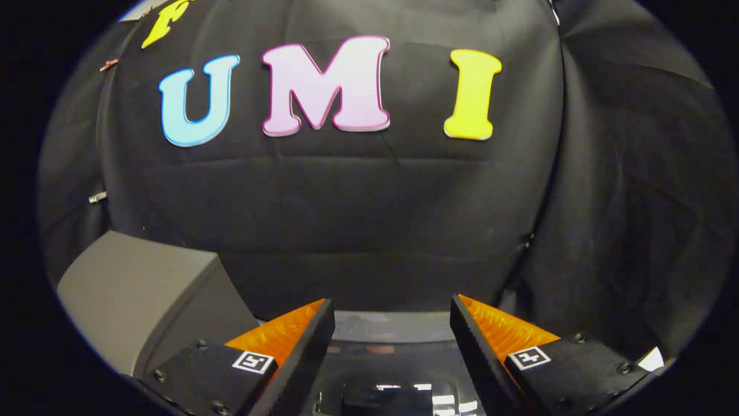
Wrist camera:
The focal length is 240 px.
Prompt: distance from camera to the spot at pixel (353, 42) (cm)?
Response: 49.0 cm.

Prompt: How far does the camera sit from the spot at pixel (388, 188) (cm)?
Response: 66.8 cm.

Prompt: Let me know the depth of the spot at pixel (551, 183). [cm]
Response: 63.9 cm.

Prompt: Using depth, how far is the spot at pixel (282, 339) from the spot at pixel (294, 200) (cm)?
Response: 61.9 cm.

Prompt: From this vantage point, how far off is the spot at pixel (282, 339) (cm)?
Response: 9.6 cm.

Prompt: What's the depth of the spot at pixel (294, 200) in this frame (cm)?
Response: 68.2 cm.

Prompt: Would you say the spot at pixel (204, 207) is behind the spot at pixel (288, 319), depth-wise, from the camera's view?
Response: Yes.

